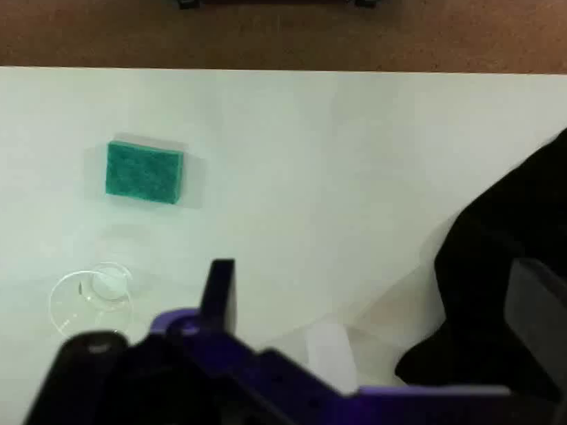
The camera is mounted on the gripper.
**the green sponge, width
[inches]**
about 3.4 inches

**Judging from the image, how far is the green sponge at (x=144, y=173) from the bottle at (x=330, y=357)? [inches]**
about 11.8 inches

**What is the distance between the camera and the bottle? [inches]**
about 22.8 inches

